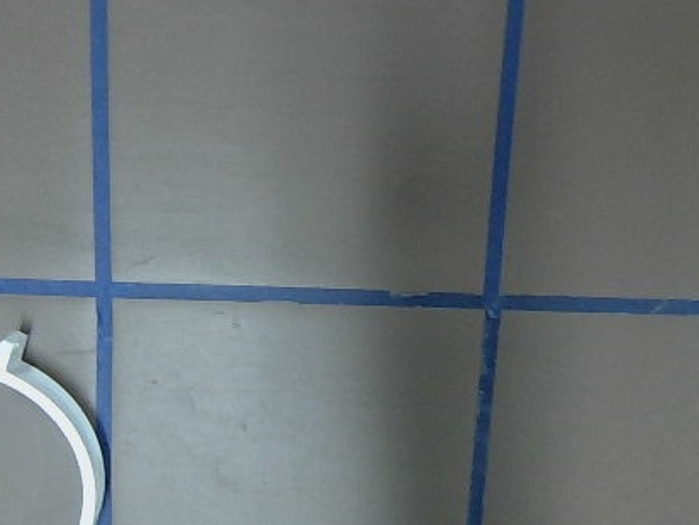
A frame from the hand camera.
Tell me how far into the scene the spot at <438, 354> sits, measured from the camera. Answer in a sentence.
The camera depth at the spot at <438, 354> is 19.5 inches.
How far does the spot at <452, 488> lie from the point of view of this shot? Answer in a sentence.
The range from the camera to the spot at <452, 488> is 20.0 inches.
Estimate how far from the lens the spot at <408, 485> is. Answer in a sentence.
The photo places the spot at <408, 485> at a depth of 19.9 inches.
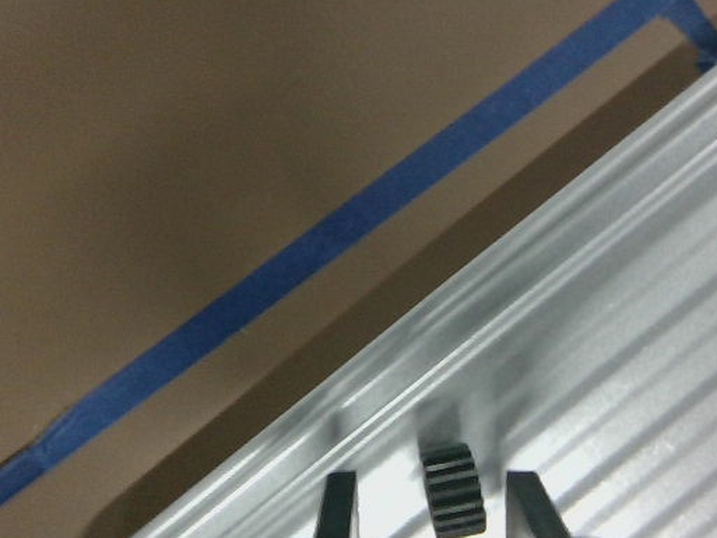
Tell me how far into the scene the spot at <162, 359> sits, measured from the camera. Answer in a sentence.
The camera depth at the spot at <162, 359> is 6.7 inches.
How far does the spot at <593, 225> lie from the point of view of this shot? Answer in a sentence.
The range from the camera to the spot at <593, 225> is 6.6 inches.
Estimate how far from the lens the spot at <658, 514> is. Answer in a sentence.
The photo places the spot at <658, 514> at a depth of 6.6 inches.
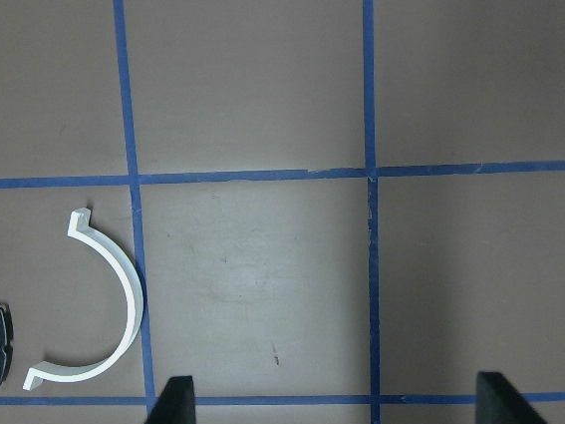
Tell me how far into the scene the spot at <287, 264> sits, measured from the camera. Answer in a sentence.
The camera depth at the spot at <287, 264> is 18.7 inches.
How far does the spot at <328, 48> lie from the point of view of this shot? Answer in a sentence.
The range from the camera to the spot at <328, 48> is 17.5 inches.
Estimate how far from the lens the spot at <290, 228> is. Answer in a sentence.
The photo places the spot at <290, 228> at a depth of 18.5 inches.
